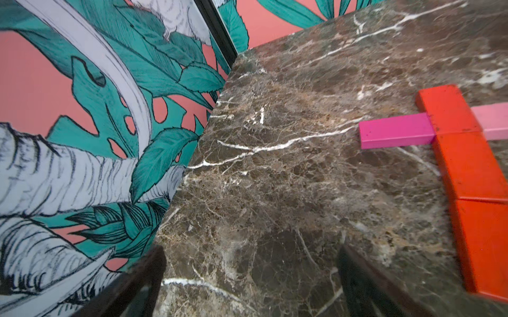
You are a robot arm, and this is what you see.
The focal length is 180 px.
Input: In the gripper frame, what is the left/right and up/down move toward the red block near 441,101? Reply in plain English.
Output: Shift 7.9 in to the right and 2.0 in up.
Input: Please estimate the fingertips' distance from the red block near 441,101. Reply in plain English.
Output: It measures 9.6 in.
